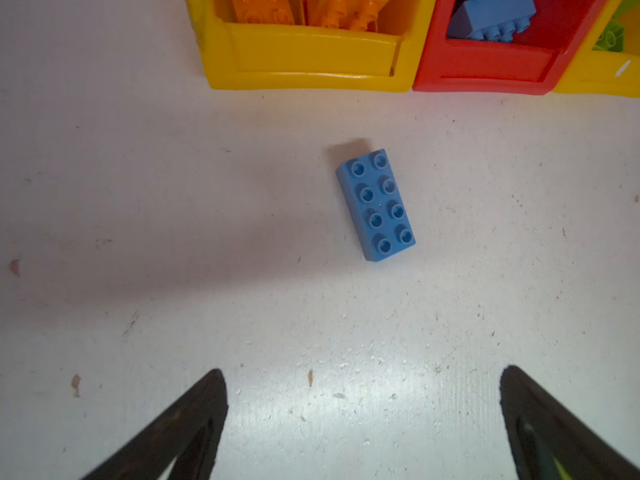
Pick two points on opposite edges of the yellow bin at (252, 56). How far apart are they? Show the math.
Actual size ≈ 12.0 cm
Opposite edges: (197, 41), (424, 41)
Size in the image = 424 − 197 = 227 px
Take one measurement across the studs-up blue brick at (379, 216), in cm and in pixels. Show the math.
Actual size ≈ 6.2 cm
Opposite edges: (359, 157), (392, 255)
Size in the image = √((392 − 359)² + (255 − 157)²) = 103 px
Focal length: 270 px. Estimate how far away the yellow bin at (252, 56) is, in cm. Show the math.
Distance = focal length × actual size ÷ size in the image = 270 × 12.0 ÷ 227 = 14.3 cm
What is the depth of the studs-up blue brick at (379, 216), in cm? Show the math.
Distance = focal length × actual size ÷ size in the image = 270 × 6.2 ÷ 103 = 16.3 cm
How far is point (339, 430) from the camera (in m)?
0.182
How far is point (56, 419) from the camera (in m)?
0.140
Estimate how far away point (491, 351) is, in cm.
22.0
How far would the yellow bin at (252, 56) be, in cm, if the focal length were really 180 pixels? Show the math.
Distance = focal length × actual size ÷ size in the image = 180 × 12.0 ÷ 227 = 9.5 cm
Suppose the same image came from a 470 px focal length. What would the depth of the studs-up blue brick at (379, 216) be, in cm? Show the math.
Distance = focal length × actual size ÷ size in the image = 470 × 6.2 ÷ 103 = 28.3 cm
